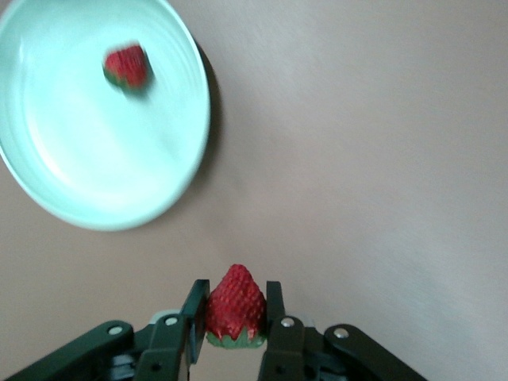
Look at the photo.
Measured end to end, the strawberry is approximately 3.9 cm.
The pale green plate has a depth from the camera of 26.8 cm.
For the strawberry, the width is 2.7 cm.
